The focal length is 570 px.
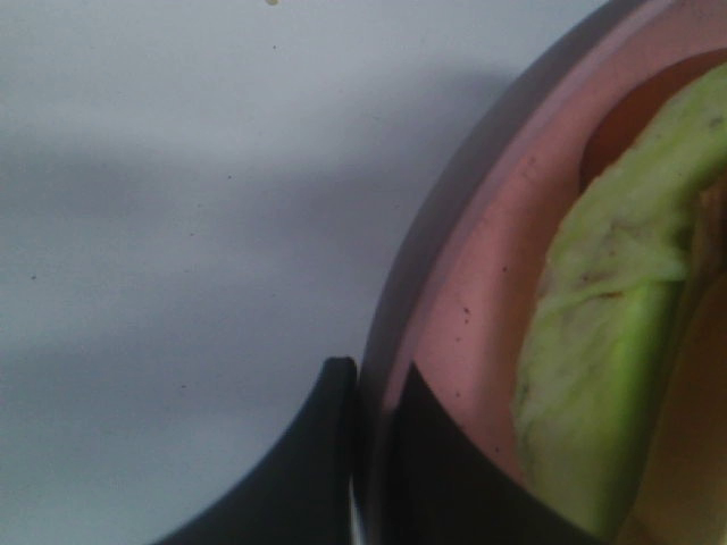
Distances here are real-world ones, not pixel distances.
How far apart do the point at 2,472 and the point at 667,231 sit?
23.9 cm

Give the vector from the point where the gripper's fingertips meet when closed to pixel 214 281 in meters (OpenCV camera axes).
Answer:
(-0.061, -0.019, 0.110)

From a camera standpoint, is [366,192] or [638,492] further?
[366,192]

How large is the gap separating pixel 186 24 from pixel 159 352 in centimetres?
12.5

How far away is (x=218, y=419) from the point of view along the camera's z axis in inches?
9.96

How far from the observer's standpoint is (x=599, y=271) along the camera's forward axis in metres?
0.107

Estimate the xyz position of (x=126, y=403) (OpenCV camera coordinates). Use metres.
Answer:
(-0.096, 0.062, 0.231)

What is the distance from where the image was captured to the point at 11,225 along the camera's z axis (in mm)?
195

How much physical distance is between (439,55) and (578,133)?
146 millimetres

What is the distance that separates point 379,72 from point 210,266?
10.5 centimetres

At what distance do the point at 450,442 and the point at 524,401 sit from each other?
0.119 feet

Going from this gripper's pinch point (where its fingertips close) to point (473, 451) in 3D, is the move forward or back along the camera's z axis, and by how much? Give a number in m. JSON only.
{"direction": "back", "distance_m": 0.039}

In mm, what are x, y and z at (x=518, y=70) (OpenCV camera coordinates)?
(72, -84, 265)

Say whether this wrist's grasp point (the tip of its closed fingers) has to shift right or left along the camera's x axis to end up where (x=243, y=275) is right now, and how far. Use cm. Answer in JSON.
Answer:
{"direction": "left", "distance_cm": 5.0}

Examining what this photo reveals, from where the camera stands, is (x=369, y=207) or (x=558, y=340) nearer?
(x=558, y=340)

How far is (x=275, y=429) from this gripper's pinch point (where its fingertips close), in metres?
0.164

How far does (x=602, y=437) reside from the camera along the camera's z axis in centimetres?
10.6

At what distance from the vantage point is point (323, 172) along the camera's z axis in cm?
23.5

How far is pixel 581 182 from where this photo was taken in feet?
0.378

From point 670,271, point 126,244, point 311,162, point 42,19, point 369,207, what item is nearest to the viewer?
point 670,271

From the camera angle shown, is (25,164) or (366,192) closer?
(25,164)

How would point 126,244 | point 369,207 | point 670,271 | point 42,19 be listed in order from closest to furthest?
point 670,271 < point 42,19 < point 126,244 < point 369,207

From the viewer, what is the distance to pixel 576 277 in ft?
0.357

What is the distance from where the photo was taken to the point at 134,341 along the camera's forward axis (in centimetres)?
22.4

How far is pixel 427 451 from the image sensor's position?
0.080 metres

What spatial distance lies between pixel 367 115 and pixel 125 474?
182 millimetres

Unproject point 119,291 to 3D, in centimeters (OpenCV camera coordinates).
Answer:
(-9.2, 1.5, 21.6)
